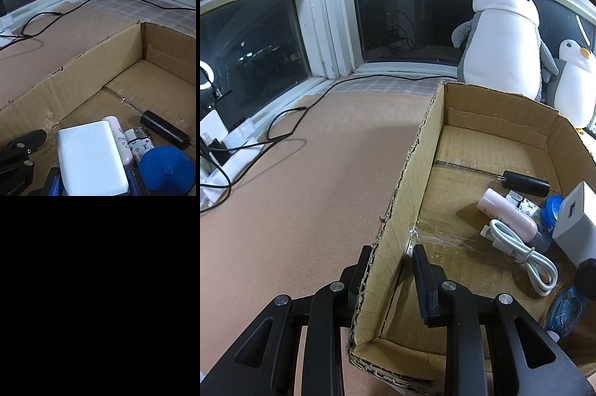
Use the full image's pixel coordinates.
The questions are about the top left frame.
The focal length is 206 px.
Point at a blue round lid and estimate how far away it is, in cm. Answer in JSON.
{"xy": [167, 169], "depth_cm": 15.6}
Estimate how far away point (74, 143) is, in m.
0.117
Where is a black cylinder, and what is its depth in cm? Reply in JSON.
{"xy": [165, 130], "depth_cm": 19.1}
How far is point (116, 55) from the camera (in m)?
0.245
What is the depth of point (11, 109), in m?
0.184
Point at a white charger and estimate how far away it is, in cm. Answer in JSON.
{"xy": [92, 162], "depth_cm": 11.1}
